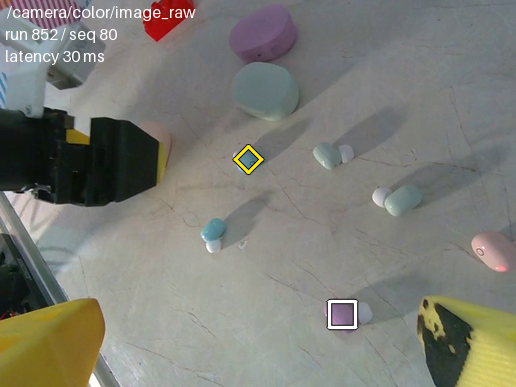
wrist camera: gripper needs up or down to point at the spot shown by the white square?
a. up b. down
b.
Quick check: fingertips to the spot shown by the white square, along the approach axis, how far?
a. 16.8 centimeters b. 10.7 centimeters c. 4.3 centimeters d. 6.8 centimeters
d.
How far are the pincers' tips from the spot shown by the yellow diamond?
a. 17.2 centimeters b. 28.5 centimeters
a.
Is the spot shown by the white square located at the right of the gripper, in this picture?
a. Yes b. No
a.
